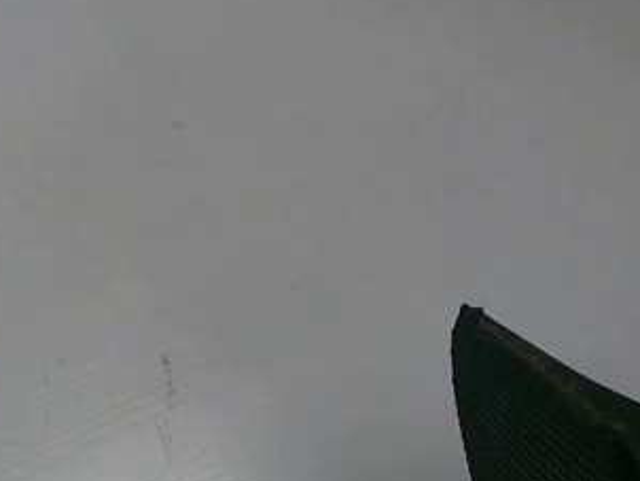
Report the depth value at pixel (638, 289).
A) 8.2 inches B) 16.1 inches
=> B) 16.1 inches
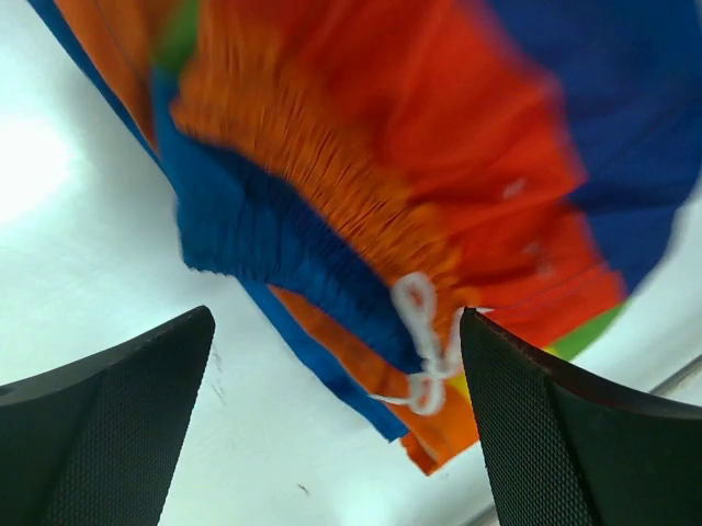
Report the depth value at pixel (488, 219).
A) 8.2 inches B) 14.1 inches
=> A) 8.2 inches
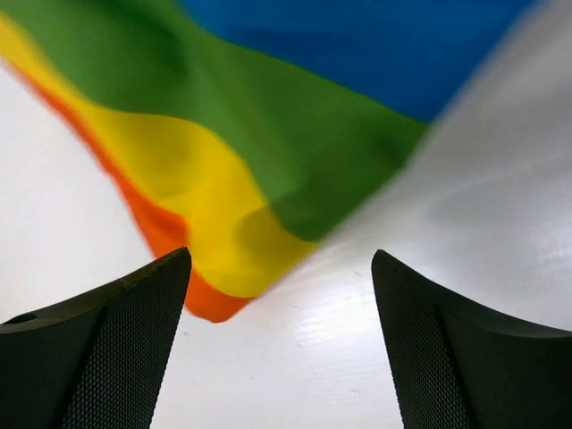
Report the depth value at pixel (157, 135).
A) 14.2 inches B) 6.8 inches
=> B) 6.8 inches
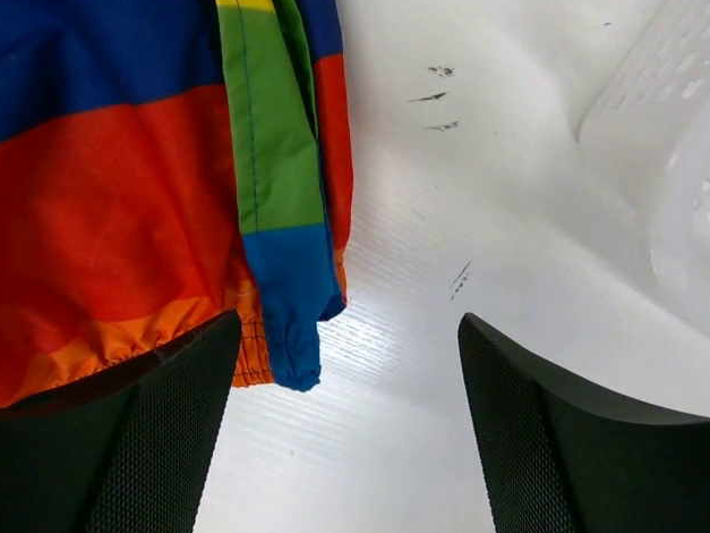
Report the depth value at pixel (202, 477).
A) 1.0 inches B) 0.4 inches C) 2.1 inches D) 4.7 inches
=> D) 4.7 inches
